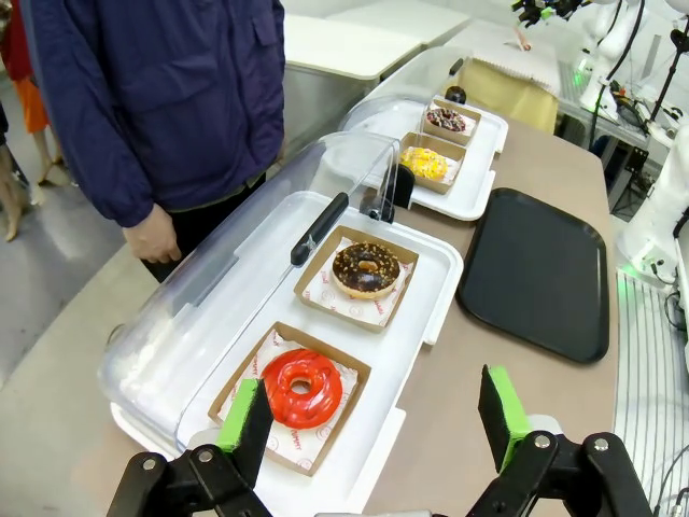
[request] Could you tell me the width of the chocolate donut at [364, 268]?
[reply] I'd estimate 9 centimetres.
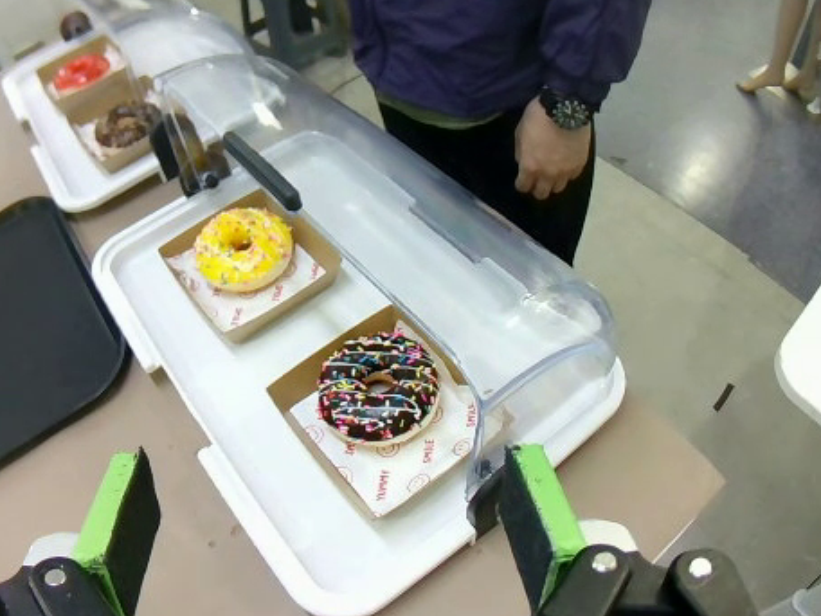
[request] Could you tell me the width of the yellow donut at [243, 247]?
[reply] I'd estimate 9 centimetres.
